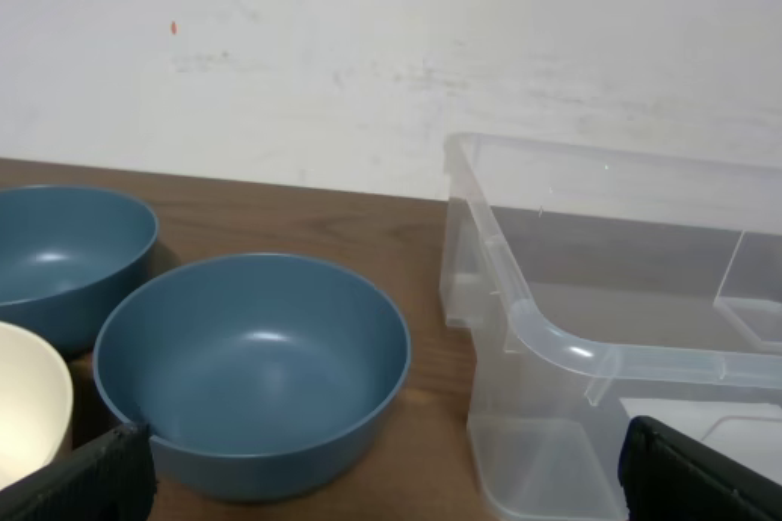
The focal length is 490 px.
Query: How far do I shift left or right to line up with the blue bowl at [251, 355]? Give it in cm. Digits only. Positive means right.
Result: -8.9
Query: How far away along the pointing direction is the blue bowl at [251, 355] from the gripper fingertips? Give it in cm. Digits only.
Result: 21.1
